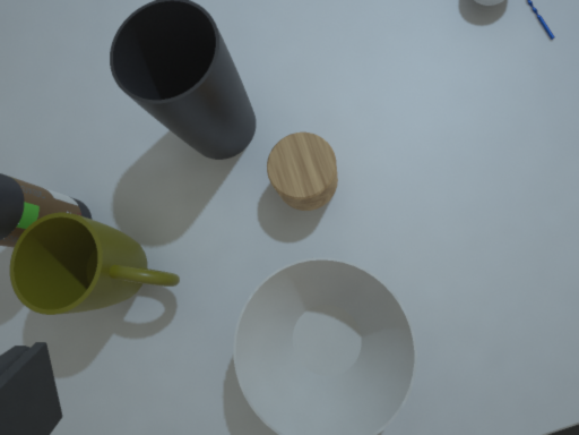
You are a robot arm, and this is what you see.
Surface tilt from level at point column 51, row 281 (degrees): 87°
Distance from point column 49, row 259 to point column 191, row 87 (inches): 7.3 inches
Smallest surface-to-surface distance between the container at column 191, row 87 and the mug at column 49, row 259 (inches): 3.5 inches
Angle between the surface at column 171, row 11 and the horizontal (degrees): 90°
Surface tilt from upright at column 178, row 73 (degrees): 2°
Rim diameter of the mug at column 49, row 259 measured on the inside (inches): 2.6 inches
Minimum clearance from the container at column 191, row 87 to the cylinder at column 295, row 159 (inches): 1.4 inches
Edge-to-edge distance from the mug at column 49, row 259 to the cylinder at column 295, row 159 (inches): 3.9 inches
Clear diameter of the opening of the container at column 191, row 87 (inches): 2.7 inches
